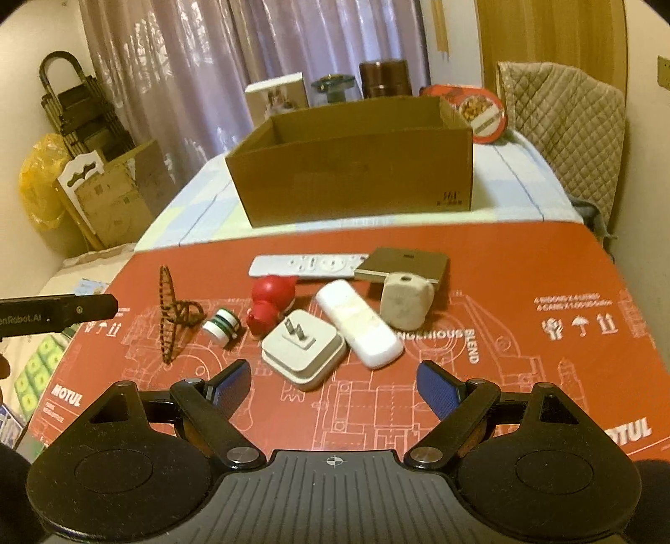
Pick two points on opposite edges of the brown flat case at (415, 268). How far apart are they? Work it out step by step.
Physical size ≈ 9.2 cm
Opposite edges: (361, 263), (448, 271)
Apparent size = sqrt((448 - 361)^2 + (271 - 263)^2) = 87 px
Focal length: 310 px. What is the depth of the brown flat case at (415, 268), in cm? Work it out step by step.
Depth = focal length * physical size / apparent size = 310 * 9.2 / 87 = 32.8 cm
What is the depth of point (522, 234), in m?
0.35
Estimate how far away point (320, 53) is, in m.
1.19
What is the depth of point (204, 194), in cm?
61.9
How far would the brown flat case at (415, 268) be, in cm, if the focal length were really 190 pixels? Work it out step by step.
Depth = focal length * physical size / apparent size = 190 * 9.2 / 87 = 20.1 cm
